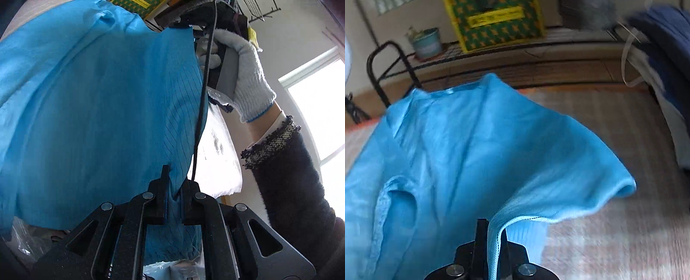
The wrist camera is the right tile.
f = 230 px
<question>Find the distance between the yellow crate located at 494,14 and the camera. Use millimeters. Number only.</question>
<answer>732</answer>
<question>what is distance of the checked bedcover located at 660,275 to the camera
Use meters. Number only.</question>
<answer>0.154</answer>
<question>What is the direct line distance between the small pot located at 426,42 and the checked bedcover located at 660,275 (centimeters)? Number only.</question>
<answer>103.8</answer>
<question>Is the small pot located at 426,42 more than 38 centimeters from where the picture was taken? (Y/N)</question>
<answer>Y.</answer>
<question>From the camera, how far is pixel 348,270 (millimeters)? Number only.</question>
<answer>191</answer>
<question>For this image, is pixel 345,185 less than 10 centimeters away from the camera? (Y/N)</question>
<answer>N.</answer>
